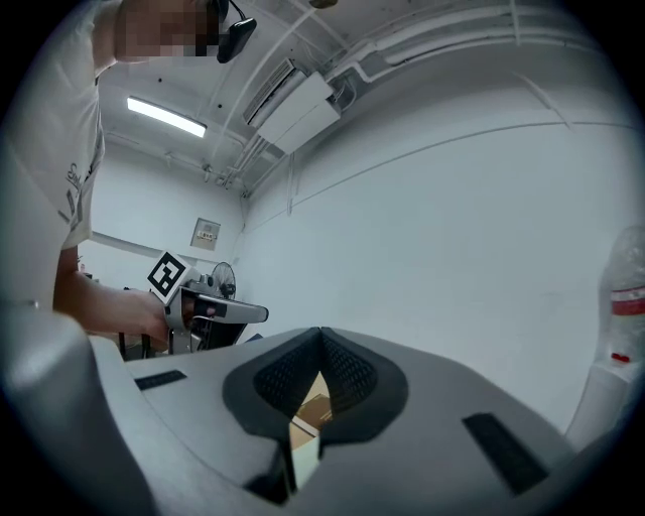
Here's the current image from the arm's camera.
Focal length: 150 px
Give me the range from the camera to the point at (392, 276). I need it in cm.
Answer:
82.3 cm
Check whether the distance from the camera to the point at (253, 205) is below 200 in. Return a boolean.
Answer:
True
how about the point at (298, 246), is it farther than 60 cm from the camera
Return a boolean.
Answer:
True
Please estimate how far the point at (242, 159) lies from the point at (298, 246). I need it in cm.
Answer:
195.1 cm
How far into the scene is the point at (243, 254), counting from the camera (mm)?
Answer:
2584 mm
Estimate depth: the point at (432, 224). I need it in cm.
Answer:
72.3 cm
